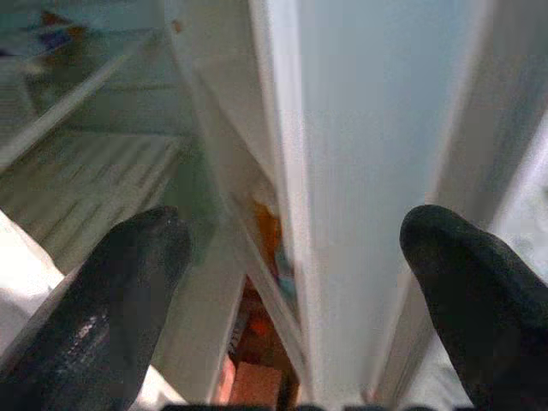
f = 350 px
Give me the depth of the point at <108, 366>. About 63 mm.
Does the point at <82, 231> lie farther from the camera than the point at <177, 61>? No.
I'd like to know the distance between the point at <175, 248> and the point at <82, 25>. About 528 mm.
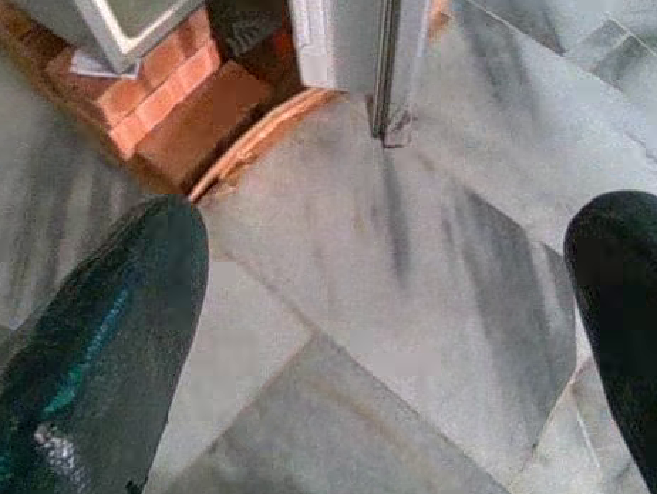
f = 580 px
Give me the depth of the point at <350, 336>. About 778 mm.
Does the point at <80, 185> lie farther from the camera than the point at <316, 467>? Yes.
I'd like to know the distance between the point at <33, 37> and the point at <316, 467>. About 694 mm.
